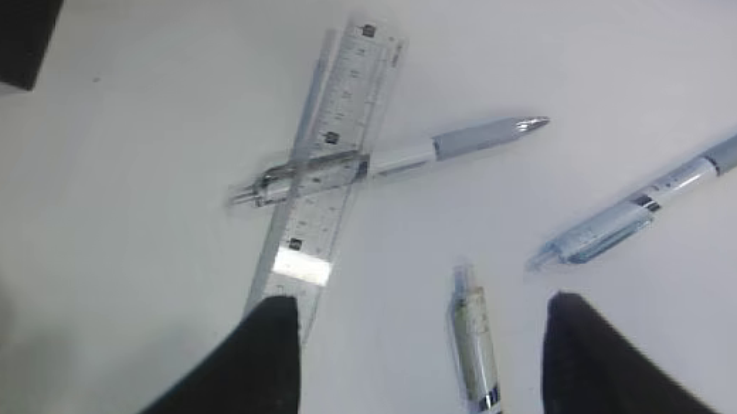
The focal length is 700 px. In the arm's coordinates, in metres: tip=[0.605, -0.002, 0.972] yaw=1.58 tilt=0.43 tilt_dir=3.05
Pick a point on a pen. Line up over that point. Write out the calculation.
Pen: pixel (597, 234)
Spot straight below the gripper: (397, 255)
Gap right in the image ~ 0.091 m
Gap up in the image ~ 0.010 m
Image right, in the arm's axes = (cos(yaw), sin(yaw)) = (cos(1.58), sin(1.58)) = (-0.009, 1.000)
Image up, in the arm's axes = (-sin(yaw), cos(yaw)) = (-1.000, -0.009)
Move = gap right * image right + gap up * image up = 0.091 * (-0.009, 1.000) + 0.010 * (-1.000, -0.009) = (-0.011, 0.091) m
Target = tip + move = (0.605, -0.002) + (-0.011, 0.091) = (0.594, 0.089) m
Length of the move = sqrt((-0.011)**2 + 0.091**2) = 0.092 m
Lined up before the move (within 0.02 m)? 0.092 >= 0.02, so no
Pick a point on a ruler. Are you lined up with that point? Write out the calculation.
Ruler: pixel (357, 67)
Spot straight below the gripper: (397, 255)
Gap right in the image ~ -0.019 m
Gap up in the image ~ 0.087 m
Image right, in the arm's axes = (cos(yaw), sin(yaw)) = (cos(1.58), sin(1.58)) = (-0.009, 1.000)
Image up, in the arm's axes = (-sin(yaw), cos(yaw)) = (-1.000, -0.009)
Move = gap right * image right + gap up * image up = -0.019 * (-0.009, 1.000) + 0.087 * (-1.000, -0.009) = (-0.087, -0.020) m
Target = tip + move = (0.605, -0.002) + (-0.087, -0.020) = (0.518, -0.022) m
Length of the move = sqrt((-0.087)**2 + (-0.020)**2) = 0.089 m
Lined up (within 0.02 m)? 0.089 >= 0.02, so no
